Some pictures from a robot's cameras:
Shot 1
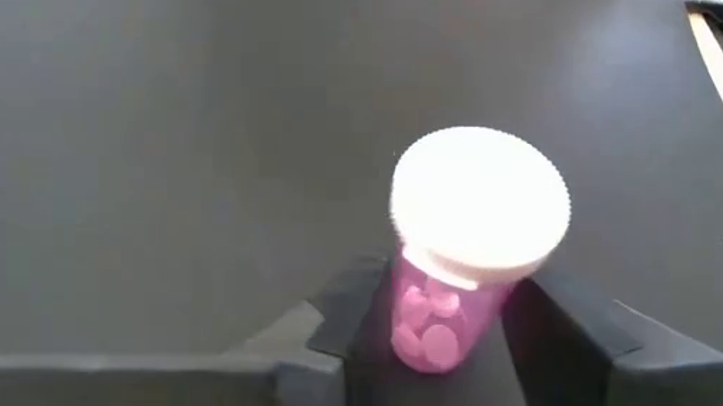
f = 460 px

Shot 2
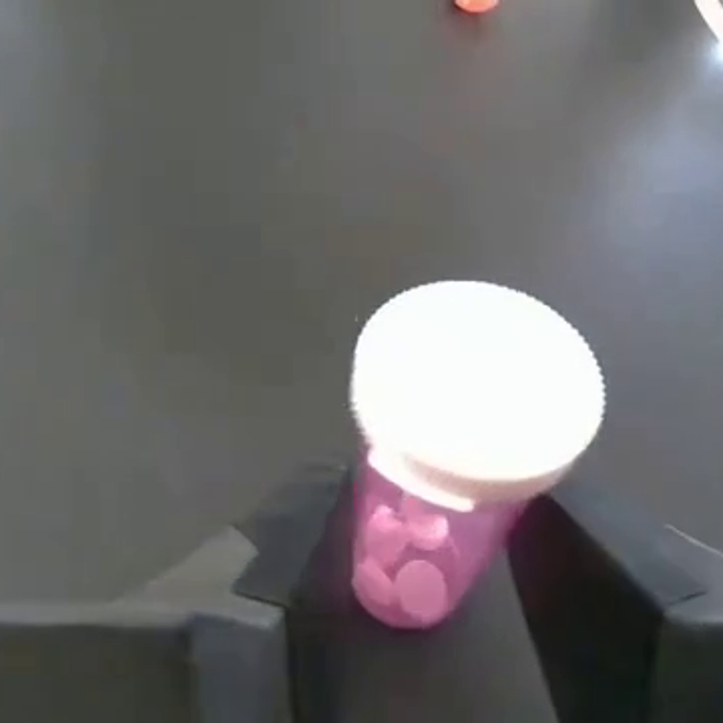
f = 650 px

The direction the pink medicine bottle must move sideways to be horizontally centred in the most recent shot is left.
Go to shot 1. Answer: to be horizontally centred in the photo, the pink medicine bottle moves left.
